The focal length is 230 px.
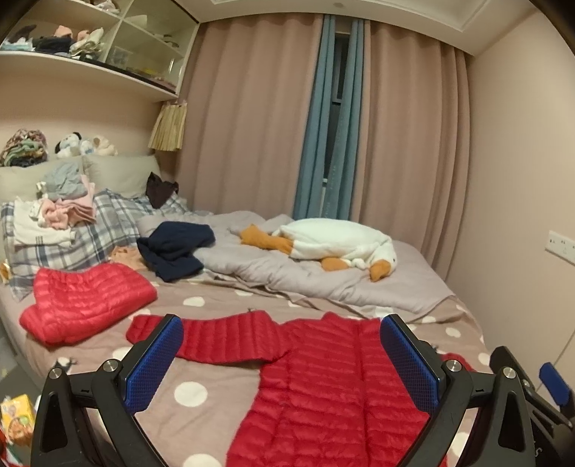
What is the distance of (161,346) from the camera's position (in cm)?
8.4

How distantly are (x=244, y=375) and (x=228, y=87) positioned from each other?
1.859m

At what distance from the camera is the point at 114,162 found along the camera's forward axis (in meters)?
1.141

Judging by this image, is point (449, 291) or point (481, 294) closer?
point (449, 291)

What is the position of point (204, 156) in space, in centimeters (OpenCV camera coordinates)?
(-63.3, -60.4, 166.6)

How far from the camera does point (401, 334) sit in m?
0.091

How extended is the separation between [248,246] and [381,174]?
1.001m

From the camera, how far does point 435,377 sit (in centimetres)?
5.9

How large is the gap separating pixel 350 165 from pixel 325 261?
79.6cm

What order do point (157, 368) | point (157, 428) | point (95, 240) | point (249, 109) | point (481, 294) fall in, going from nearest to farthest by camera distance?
point (157, 368) < point (157, 428) < point (95, 240) < point (481, 294) < point (249, 109)

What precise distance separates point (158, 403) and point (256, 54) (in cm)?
207.7

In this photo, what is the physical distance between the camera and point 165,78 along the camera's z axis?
135.9 cm

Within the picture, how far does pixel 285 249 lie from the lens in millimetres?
1004

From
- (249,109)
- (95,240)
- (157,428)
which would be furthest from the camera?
(249,109)

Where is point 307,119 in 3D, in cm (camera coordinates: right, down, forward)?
(13.8, -79.0, 148.4)

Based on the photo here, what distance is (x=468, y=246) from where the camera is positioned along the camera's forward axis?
127.1 cm

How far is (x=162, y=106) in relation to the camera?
154.6cm

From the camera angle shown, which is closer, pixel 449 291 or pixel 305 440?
pixel 305 440

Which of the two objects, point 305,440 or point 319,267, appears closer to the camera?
point 305,440

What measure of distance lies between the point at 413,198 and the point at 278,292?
1.193 meters

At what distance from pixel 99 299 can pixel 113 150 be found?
1203mm

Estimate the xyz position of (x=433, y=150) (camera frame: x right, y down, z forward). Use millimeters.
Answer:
(1028, -605, 1347)

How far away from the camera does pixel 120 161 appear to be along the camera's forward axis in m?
1.200
